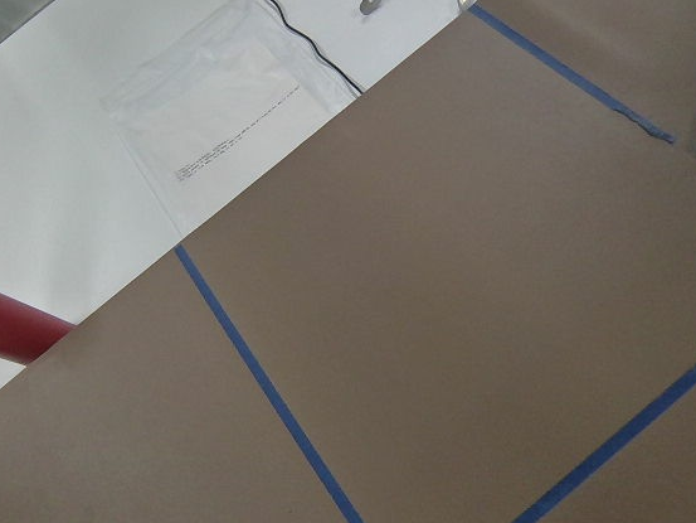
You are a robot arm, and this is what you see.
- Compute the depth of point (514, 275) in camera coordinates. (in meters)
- 0.497m.
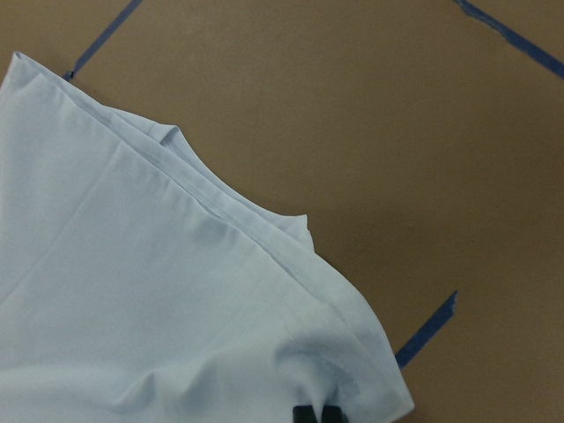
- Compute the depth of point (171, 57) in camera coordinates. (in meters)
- 0.381m.
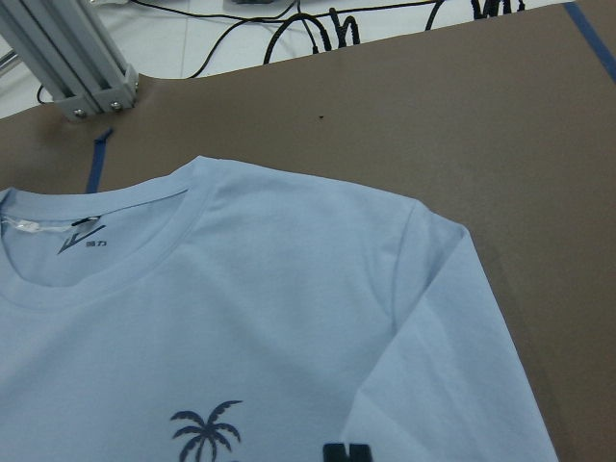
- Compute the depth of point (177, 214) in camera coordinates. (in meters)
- 0.320m.
